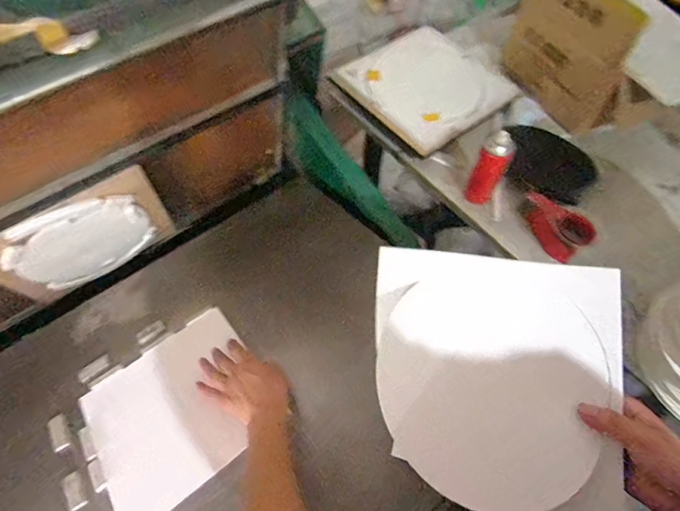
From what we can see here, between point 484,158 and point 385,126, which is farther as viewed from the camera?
point 385,126

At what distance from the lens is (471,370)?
0.437m

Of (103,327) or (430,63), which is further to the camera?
(430,63)

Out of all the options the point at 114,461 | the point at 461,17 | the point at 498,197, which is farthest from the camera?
the point at 461,17

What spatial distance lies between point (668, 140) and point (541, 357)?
84.4 centimetres

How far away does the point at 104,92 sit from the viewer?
0.705 metres

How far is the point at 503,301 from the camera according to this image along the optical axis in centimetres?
45.4

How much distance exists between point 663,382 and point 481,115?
2.274ft

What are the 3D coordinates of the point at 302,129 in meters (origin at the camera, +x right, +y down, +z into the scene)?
(-0.081, -0.268, 0.873)

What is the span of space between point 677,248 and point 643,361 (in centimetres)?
37.7

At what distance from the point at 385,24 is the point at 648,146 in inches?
47.58

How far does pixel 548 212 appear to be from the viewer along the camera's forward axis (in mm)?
886

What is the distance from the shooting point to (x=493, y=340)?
1.467 feet

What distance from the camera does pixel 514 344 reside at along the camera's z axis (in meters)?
0.447

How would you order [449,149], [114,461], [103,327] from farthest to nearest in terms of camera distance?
1. [449,149]
2. [103,327]
3. [114,461]

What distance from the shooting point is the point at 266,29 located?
0.720m

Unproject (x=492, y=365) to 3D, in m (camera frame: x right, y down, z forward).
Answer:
(0.164, 0.119, 0.442)

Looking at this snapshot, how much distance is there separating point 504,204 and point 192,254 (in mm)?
688

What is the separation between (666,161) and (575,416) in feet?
2.865

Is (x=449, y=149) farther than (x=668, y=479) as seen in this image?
Yes

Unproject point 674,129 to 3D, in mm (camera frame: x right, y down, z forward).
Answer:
(763, -287, 934)

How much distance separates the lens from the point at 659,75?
2.788 feet

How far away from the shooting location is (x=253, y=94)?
82.0cm
